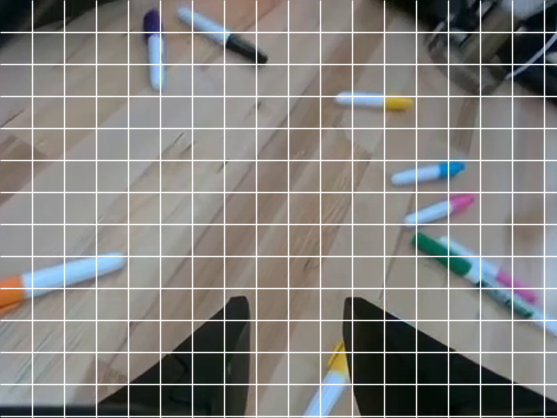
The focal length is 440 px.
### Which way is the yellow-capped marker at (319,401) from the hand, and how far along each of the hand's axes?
0.8 in right; 4.0 in down; 3.7 in forward

